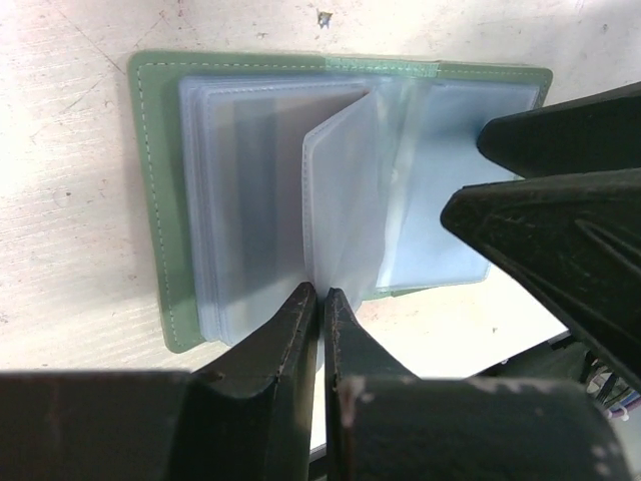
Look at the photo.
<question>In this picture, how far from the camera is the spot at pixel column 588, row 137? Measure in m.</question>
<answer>0.154 meters</answer>
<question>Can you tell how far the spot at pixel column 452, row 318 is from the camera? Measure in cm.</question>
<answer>24.3 centimeters</answer>
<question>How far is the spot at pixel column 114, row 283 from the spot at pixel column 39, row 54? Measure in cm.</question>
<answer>7.3 centimeters</answer>
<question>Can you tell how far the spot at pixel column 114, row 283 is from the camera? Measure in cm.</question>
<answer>15.0 centimeters</answer>
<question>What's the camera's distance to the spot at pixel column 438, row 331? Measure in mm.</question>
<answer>244 millimeters</answer>
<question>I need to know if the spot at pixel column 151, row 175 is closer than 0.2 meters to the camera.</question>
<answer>Yes</answer>
